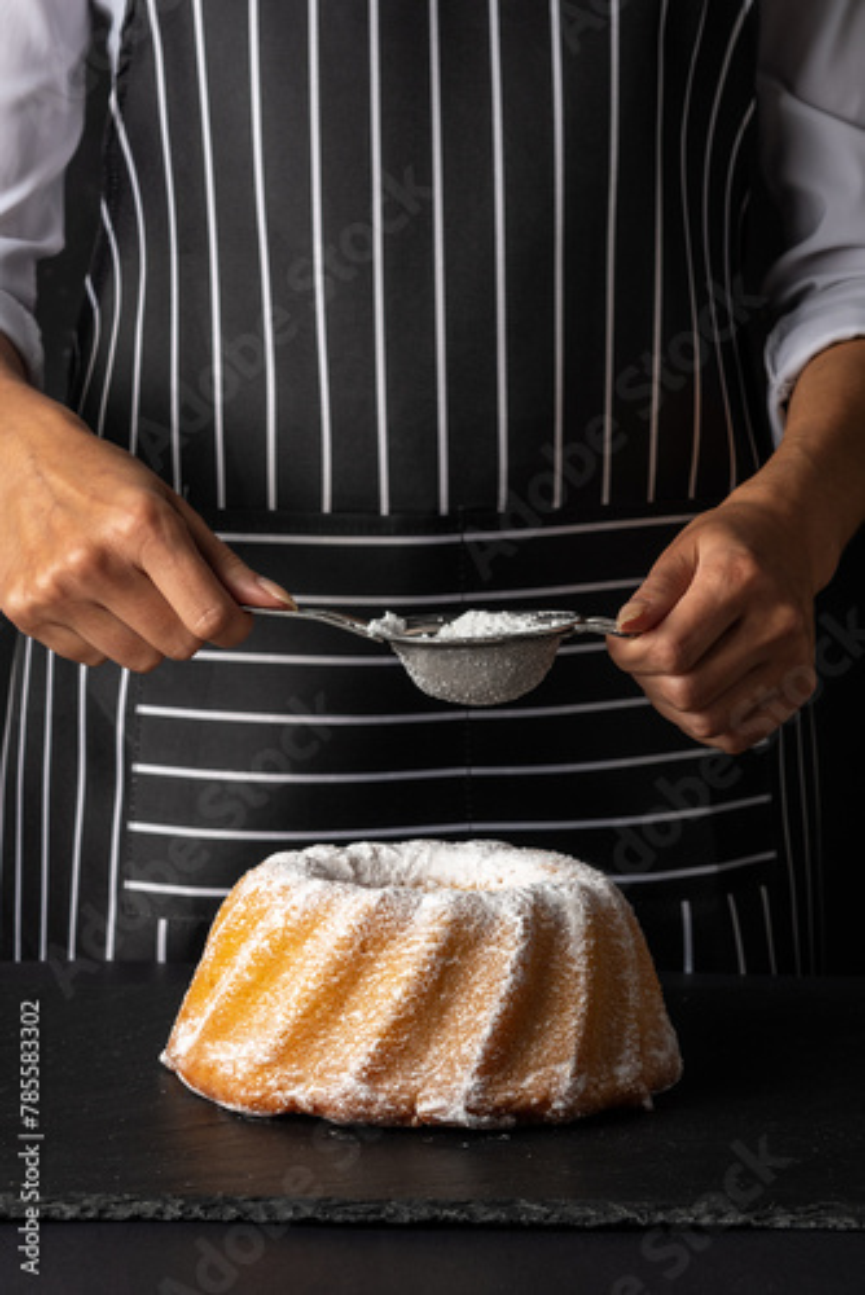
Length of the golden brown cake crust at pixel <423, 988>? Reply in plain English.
The maximum extent of the golden brown cake crust at pixel <423, 988> is roughly 200 millimetres.
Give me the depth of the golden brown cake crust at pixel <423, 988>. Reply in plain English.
The depth of the golden brown cake crust at pixel <423, 988> is 1223 millimetres.
